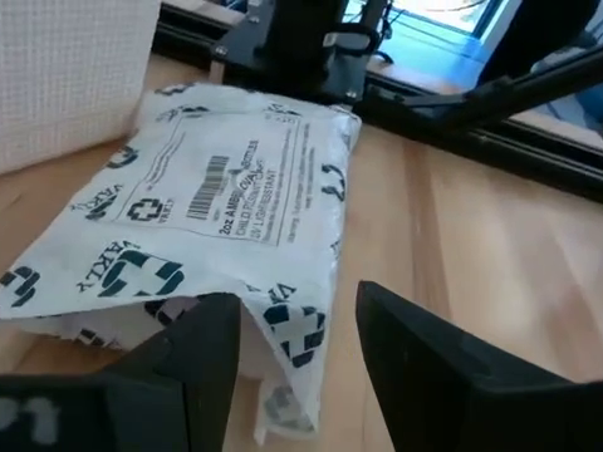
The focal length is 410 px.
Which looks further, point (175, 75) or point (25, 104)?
point (175, 75)

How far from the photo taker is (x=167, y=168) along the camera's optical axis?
0.17m

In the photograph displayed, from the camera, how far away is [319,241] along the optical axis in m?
0.14

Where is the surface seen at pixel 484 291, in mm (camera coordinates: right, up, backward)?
(100, -37, -233)

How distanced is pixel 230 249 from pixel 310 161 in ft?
0.22

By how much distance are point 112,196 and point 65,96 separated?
0.07m

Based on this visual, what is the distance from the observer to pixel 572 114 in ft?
7.41

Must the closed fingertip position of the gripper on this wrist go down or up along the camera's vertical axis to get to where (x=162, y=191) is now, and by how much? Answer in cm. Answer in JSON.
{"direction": "up", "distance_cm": 3.4}

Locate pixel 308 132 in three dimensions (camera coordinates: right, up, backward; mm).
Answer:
(3, 45, -199)

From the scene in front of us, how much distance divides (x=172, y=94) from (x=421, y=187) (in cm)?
18.2

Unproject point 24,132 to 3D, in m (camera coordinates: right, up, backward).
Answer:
(-0.129, 0.044, -0.178)

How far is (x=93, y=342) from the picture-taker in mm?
131

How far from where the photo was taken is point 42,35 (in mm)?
155

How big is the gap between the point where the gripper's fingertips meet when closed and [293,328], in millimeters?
12

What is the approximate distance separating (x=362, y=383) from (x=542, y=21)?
1.88 meters

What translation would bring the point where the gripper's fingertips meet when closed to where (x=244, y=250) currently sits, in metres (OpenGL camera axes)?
(-0.019, 0.012, -0.023)

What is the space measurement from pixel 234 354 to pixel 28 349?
0.309 feet

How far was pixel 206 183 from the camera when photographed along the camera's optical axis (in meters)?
0.16

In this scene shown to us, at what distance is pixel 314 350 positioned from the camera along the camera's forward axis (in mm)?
119

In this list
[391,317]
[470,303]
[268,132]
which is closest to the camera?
[391,317]

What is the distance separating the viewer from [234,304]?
3.58 inches

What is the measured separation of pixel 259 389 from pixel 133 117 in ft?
0.56

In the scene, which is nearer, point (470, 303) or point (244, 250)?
point (244, 250)

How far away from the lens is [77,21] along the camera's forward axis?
0.534 feet

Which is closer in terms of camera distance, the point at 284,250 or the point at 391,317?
the point at 391,317

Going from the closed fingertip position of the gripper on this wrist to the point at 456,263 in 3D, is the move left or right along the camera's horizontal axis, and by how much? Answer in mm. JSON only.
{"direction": "right", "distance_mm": 90}

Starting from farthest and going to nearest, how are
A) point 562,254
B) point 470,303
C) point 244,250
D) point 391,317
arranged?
point 562,254, point 470,303, point 244,250, point 391,317
